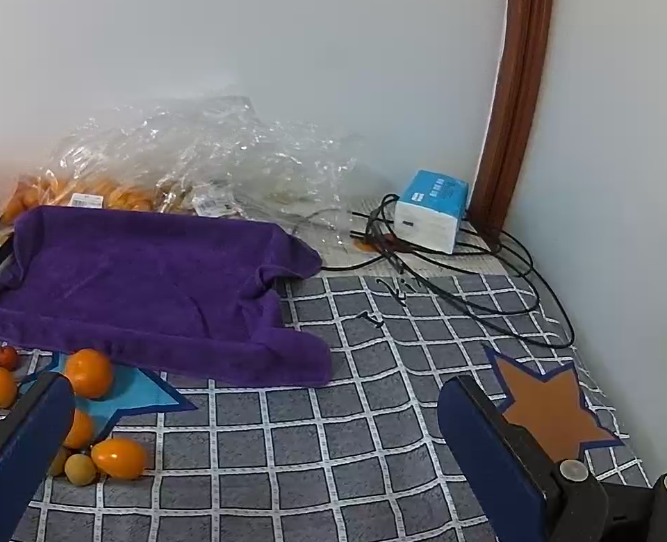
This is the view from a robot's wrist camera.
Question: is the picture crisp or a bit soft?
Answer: it's a bit soft and grainy, though the main things are still easy to make out.

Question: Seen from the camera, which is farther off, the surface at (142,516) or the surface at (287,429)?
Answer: The surface at (287,429).

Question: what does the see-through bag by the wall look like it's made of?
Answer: it looks like thin, crinkly clear plastic.

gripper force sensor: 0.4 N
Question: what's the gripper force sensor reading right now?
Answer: it's reading 0.4 N.

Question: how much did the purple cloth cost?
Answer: can't tell from the photo

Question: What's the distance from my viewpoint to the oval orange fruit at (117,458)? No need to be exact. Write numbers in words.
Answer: Two hundred fifty millimetres.

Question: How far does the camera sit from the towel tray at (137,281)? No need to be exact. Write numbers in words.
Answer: Four hundred thirty millimetres.

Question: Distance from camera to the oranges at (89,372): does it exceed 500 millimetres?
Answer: No.

